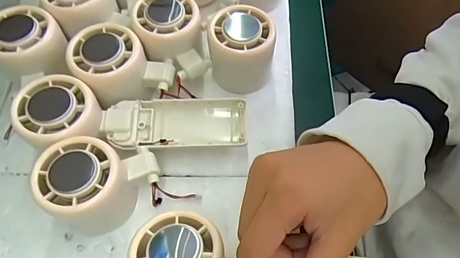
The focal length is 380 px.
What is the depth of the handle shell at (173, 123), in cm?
31.2
